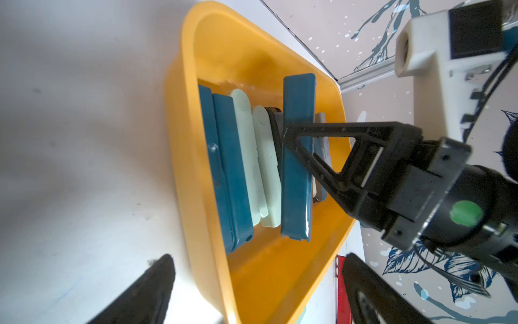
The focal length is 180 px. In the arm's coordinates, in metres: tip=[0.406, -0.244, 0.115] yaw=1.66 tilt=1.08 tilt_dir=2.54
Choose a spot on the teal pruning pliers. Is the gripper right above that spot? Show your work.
Teal pruning pliers: at (293, 159)
Where the gripper would land: (226, 254)
Error right in the picture ≈ 0.059 m
Error up in the picture ≈ 0.065 m
Picture right, in the arm's axes = (cos(yaw), sin(yaw)) = (cos(1.66), sin(1.66)) = (-0.089, 0.996)
Picture up, in the arm's axes = (-sin(yaw), cos(yaw)) = (-0.996, -0.089)
Move = error right * picture right + error up * picture up = 0.059 * (-0.089, 0.996) + 0.065 * (-0.996, -0.089) = (-0.070, 0.053) m
New position = tip + move = (0.406, -0.244) + (-0.070, 0.053) = (0.336, -0.191) m
Distance to move = sqrt((-0.070)^2 + 0.053^2) = 0.088 m
Lined up (within 0.02 m)? 0.088 >= 0.02, so no
